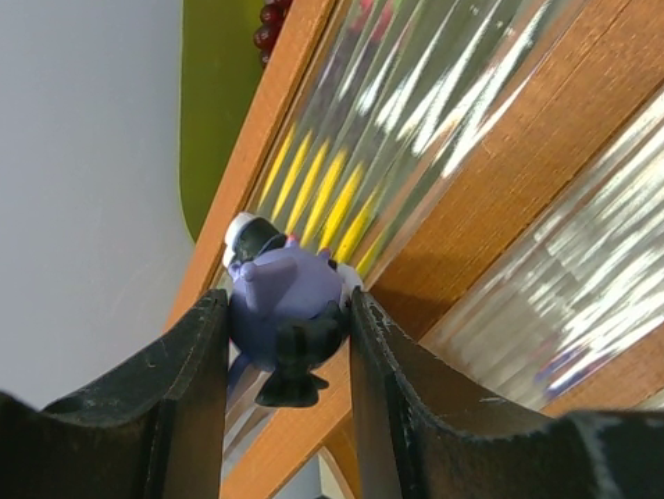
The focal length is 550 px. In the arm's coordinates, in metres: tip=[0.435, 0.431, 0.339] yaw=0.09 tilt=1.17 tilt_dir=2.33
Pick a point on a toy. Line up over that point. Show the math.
Toy: pixel (289, 302)
Where the gripper would land: (596, 263)
Offset right in the image ≈ 0.016 m (measured parallel to the ground, though from here the point appears left of the landing spot)
Offset up in the image ≈ 0.005 m (measured parallel to the ground, though from here the point appears below the landing spot)
Image right, in the arm's axes = (cos(yaw), sin(yaw)) = (cos(0.09), sin(0.09)) = (0.996, 0.090)
Image up, in the arm's axes = (-sin(yaw), cos(yaw)) = (-0.090, 0.996)
Move = offset right × image right + offset up × image up = 0.016 × (0.996, 0.090) + 0.005 × (-0.090, 0.996) = (0.015, 0.006) m
Goal = tip + move = (0.435, 0.431) + (0.015, 0.006) = (0.450, 0.437) m
Distance to move = √(0.015² + 0.006²) = 0.016 m
Lined up before the move (within 0.02 m)? 0.016 < 0.02, so yes
